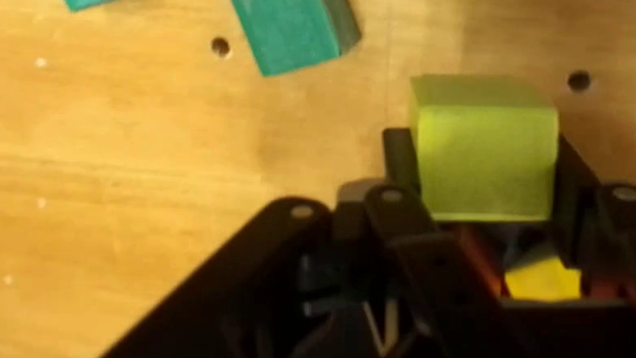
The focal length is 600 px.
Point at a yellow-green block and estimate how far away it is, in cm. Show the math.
Location: (485, 159)
Edge pixels: (415, 147), (558, 150)
Span in pixels = sqrt((558 - 415)^2 + (150 - 147)^2) = 143 px
True span: about 3.6 cm
Distance = focal length * true span / span in pixels = 600 * 3.6 / 143 = 15.1 cm
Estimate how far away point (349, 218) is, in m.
0.123
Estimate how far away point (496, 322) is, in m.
0.080
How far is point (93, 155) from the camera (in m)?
0.321
